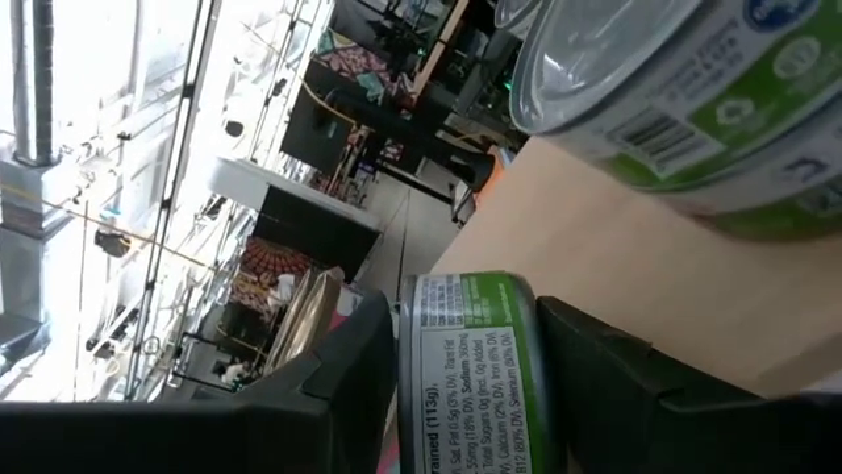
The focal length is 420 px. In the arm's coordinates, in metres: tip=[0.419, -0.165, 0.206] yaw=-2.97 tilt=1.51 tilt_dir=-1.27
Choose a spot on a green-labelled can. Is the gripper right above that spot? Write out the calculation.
Green-labelled can: at (467, 377)
Going straight down, the gripper lands at: (643, 380)
Offset right in the image ≈ 0.004 m
Offset up in the image ≈ -0.026 m
Image right, in the arm's axes = (cos(yaw), sin(yaw)) = (cos(-2.97), sin(-2.97)) = (-0.985, -0.171)
Image up, in the arm's axes = (-sin(yaw), cos(yaw)) = (0.171, -0.985)
Move = offset right × image right + offset up × image up = 0.004 × (-0.985, -0.171) + (-0.026) × (0.171, -0.985) = (-0.008, 0.025) m
Target = tip + move = (0.419, -0.165) + (-0.008, 0.025) = (0.411, -0.140) m
Distance to move = √((-0.008)² + 0.025²) = 0.026 m
Lined up (within 0.02 m)? 0.026 ≥ 0.02, so no
